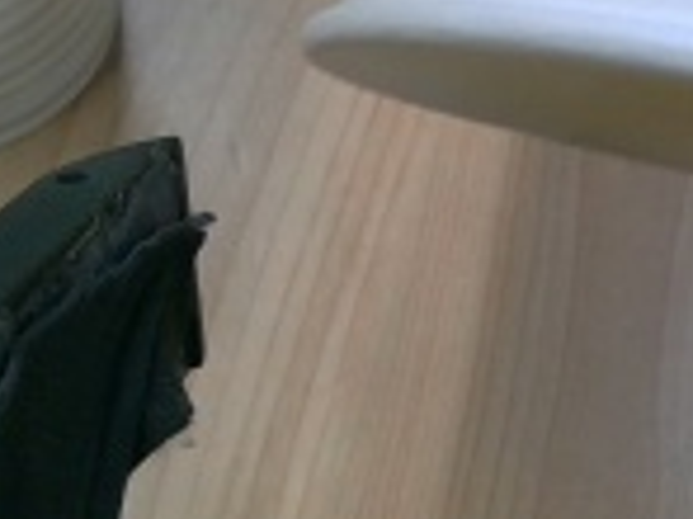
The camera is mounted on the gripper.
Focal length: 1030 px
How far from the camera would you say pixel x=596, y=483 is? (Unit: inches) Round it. Around 7 in
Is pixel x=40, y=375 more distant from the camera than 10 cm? No
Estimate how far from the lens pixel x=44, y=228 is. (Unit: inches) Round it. Around 3 in
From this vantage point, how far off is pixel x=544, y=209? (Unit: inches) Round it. Around 8 in
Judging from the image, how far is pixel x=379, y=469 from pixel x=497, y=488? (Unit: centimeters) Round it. Around 2 cm
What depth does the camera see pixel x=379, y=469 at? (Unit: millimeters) Around 187 mm
